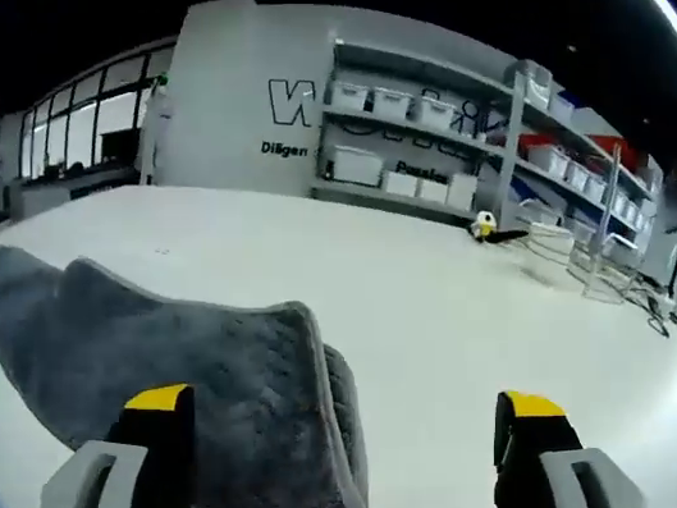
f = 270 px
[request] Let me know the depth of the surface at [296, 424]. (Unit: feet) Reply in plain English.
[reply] I'd estimate 0.4 ft.
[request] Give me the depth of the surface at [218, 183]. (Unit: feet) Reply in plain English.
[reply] Estimated at 8.1 ft.
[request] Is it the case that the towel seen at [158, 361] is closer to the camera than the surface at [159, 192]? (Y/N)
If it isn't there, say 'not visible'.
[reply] Y
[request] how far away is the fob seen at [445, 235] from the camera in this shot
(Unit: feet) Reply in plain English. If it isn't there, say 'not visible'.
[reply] not visible
